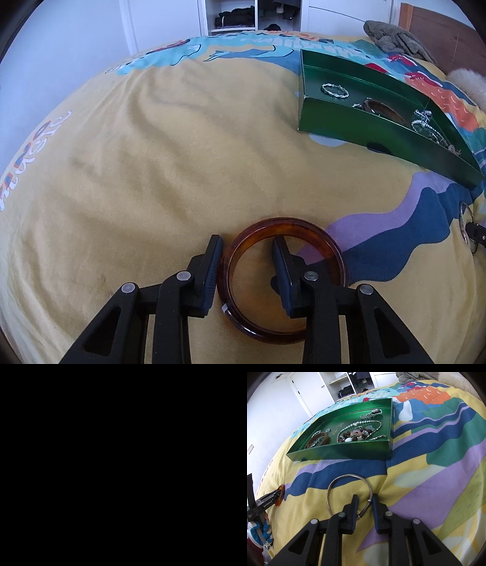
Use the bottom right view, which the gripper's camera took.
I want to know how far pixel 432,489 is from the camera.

7.4 cm

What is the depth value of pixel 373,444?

10.6 cm

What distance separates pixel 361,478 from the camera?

12.0 cm

